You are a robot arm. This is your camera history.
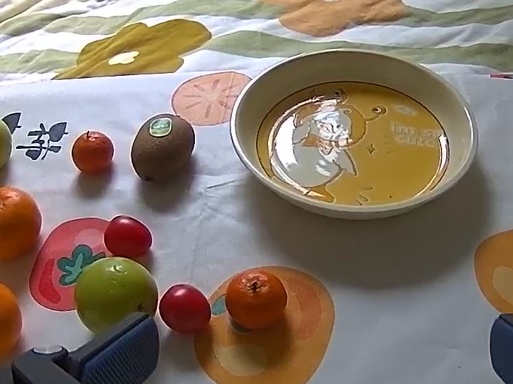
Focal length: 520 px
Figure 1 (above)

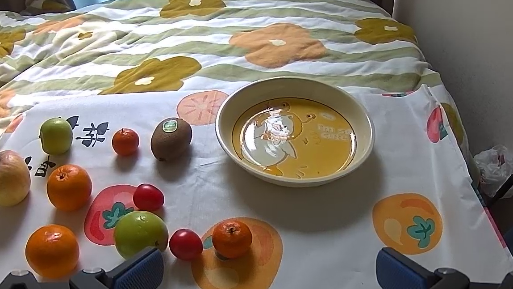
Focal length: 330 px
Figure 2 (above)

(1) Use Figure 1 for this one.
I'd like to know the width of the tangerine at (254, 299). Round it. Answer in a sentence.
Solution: For the tangerine at (254, 299), the width is 4 cm.
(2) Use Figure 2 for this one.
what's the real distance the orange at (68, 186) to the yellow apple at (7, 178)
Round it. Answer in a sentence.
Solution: The yellow apple at (7, 178) lies at a distance from the orange at (68, 186) of about 10 cm.
